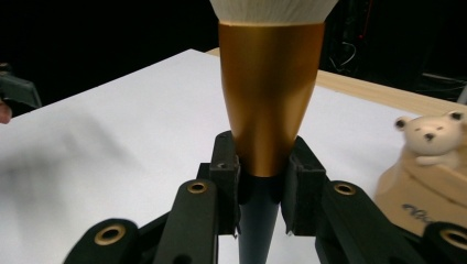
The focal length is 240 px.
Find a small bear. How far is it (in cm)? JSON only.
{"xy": [433, 134], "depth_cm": 14.3}
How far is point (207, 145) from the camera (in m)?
0.31
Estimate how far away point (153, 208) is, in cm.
24.4
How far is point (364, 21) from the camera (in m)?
1.50
